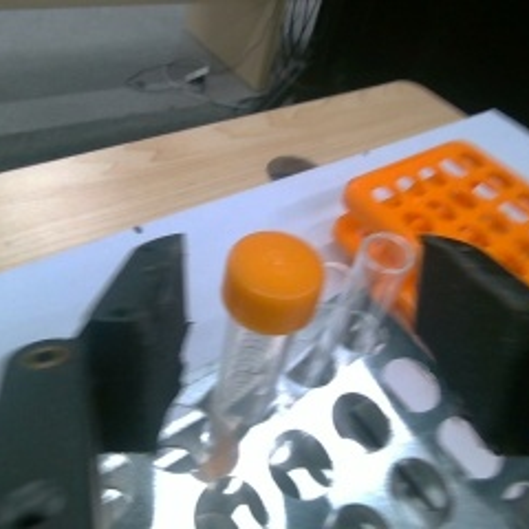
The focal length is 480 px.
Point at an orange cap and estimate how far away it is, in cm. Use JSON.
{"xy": [272, 289], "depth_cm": 9.4}
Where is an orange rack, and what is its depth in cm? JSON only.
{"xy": [446, 192], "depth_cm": 27.5}
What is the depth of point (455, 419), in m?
0.146
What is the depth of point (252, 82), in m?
1.788
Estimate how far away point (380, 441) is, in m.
0.136
